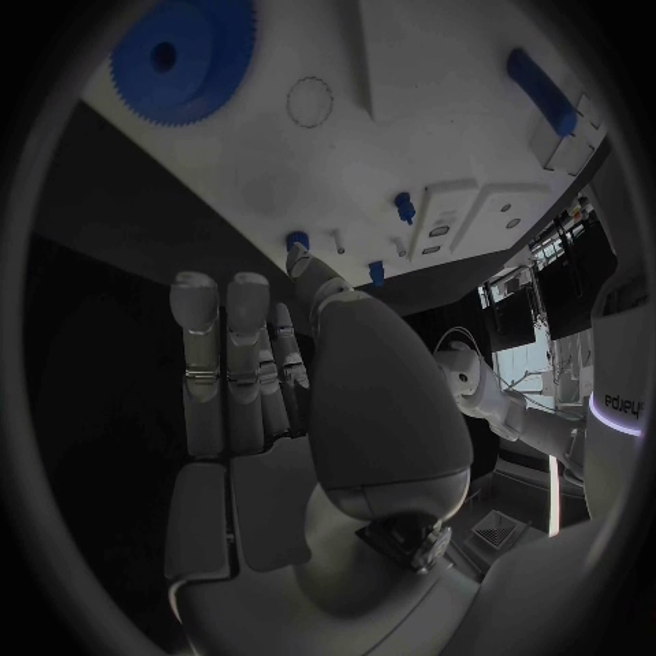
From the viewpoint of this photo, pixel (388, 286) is 329 millimeters away.
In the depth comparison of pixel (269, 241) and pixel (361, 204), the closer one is pixel (361, 204).
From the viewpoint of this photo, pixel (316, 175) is 107 millimeters away.
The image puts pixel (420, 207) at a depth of 142 millimeters.
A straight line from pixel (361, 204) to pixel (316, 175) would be 47 millimeters long.
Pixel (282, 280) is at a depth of 240 millimeters.
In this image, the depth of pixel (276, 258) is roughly 188 millimeters.
